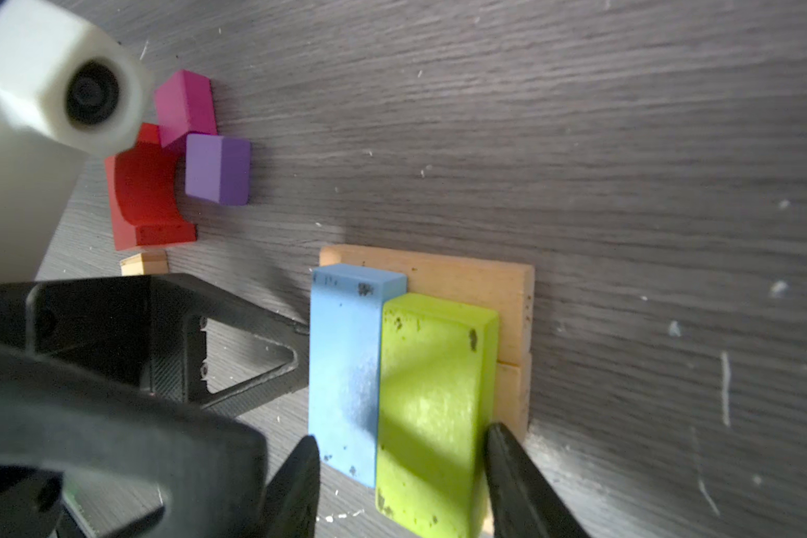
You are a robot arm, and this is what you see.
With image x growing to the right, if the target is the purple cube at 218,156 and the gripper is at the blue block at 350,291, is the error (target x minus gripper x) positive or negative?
negative

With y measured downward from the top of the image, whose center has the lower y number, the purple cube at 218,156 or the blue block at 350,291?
the purple cube

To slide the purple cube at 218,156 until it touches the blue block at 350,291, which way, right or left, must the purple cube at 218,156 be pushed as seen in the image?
right

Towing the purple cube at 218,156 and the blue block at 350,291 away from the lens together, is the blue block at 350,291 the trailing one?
yes

